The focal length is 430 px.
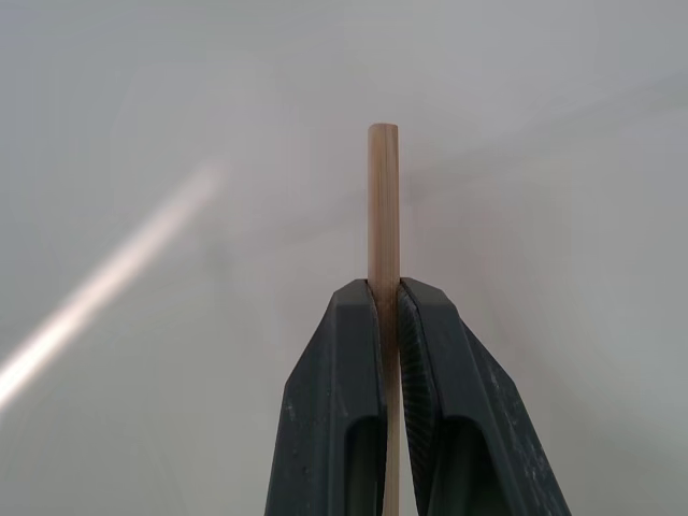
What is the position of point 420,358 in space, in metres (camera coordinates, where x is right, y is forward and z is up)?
(0.012, 0.068, -0.016)

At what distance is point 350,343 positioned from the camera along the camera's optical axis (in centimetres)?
7.0

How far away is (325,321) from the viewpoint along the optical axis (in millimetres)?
79

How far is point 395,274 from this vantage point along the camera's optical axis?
0.096m

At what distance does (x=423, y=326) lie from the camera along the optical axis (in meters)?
0.073

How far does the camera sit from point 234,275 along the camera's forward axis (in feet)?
0.530

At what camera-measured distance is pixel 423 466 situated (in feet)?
0.218

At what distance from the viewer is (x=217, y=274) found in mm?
165

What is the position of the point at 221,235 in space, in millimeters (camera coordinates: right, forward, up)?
(-50, 172, 10)

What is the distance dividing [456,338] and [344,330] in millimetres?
19

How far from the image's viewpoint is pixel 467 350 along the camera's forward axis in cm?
6.9

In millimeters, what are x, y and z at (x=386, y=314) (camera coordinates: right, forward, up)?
(9, 93, -11)

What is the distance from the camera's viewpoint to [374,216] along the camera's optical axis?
99 mm
